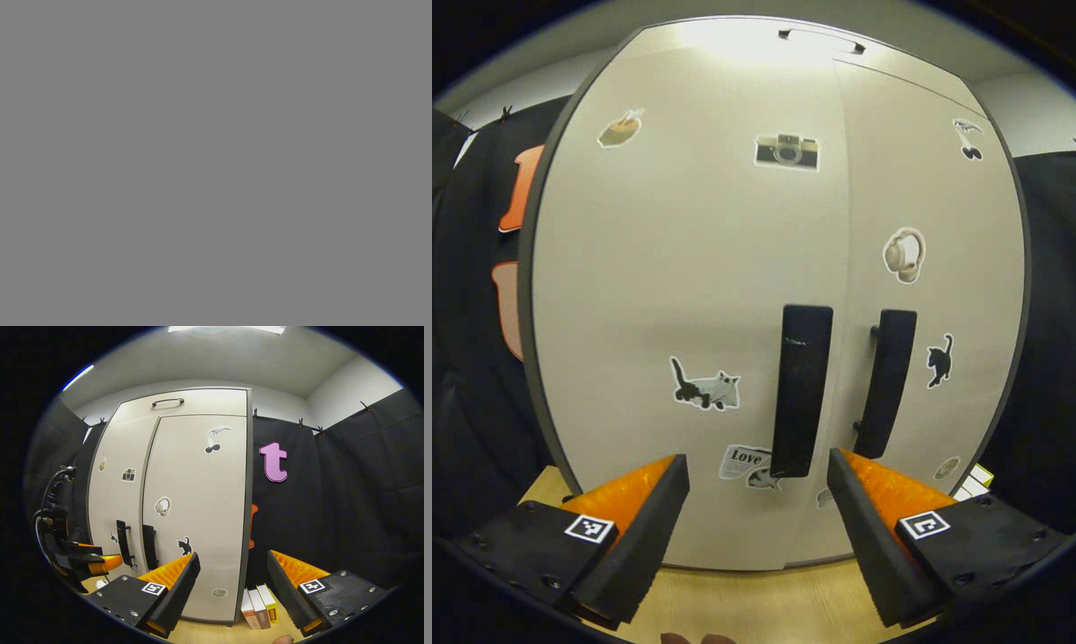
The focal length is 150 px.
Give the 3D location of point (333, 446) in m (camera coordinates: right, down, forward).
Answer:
(0.791, -0.307, 0.648)

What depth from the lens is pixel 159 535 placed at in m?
0.301

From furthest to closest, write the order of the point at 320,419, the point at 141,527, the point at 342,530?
the point at 320,419 → the point at 342,530 → the point at 141,527

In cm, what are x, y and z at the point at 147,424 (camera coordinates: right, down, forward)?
(-19.3, -19.4, 34.6)

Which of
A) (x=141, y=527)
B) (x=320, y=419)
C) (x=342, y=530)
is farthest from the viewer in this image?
(x=320, y=419)

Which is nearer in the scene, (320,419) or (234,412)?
(234,412)

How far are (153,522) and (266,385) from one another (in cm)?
236.6

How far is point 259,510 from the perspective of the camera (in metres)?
0.714

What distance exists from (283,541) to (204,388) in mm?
908

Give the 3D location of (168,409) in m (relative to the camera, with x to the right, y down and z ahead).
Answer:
(-0.144, -0.264, 0.367)

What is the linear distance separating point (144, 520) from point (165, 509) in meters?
0.069

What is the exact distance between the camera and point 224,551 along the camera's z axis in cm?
29.0

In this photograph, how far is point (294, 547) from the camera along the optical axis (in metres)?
0.652

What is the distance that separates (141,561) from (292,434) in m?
1.071

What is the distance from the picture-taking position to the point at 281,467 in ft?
2.451

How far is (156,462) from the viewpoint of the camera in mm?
331

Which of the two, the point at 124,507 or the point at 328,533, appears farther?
the point at 328,533

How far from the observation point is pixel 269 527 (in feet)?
2.258

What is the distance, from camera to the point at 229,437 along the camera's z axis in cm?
33.1

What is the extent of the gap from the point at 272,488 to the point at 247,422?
1.658ft

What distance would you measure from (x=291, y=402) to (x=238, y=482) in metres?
2.097

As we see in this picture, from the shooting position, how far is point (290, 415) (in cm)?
143.4

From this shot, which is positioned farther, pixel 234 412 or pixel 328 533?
pixel 328 533
